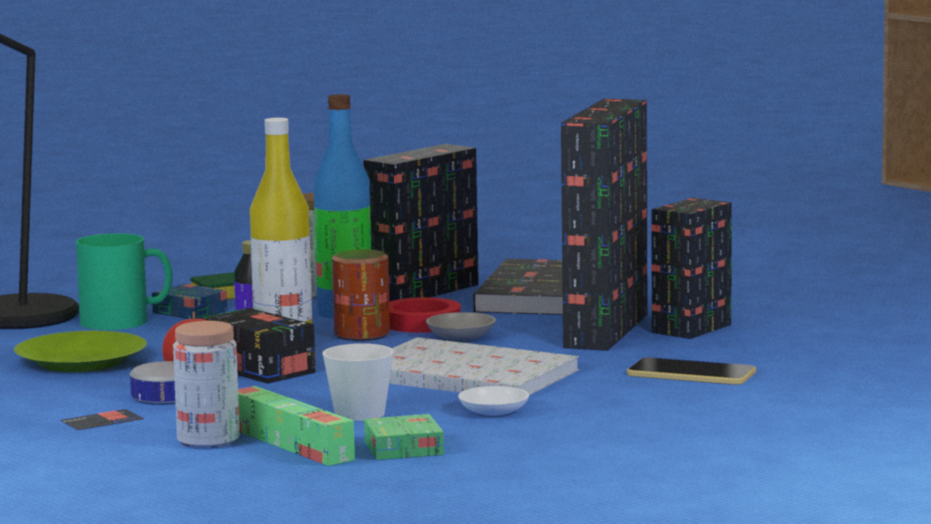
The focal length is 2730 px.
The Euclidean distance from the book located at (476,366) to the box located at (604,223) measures twenty-six centimetres.
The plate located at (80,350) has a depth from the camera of three hundred fifty-six centimetres.
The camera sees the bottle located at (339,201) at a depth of three hundred sixty-nine centimetres.
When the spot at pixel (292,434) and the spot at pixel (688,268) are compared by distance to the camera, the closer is the spot at pixel (292,434).
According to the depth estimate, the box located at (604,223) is three hundred forty-nine centimetres from the camera.
